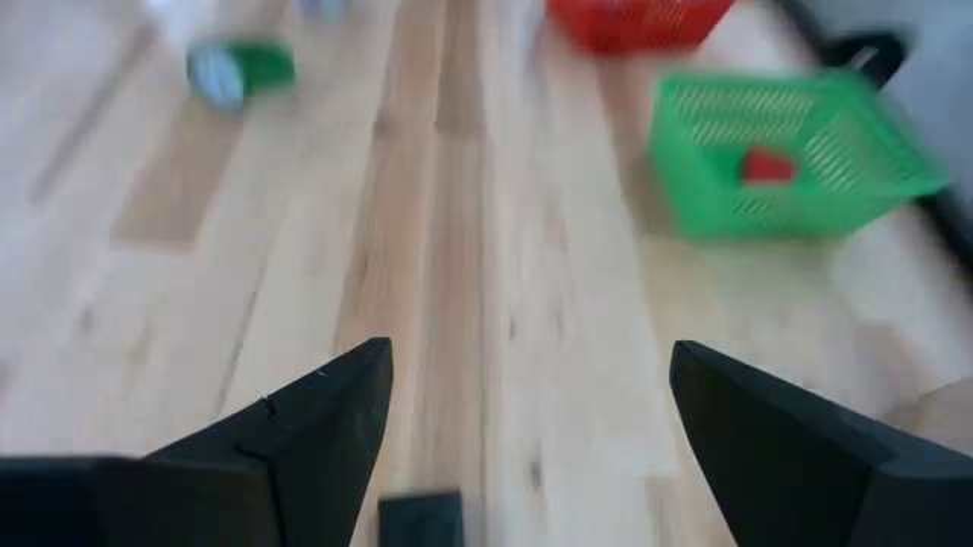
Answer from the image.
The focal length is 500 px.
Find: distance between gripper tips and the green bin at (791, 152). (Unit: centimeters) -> Approx. 37.3 cm.
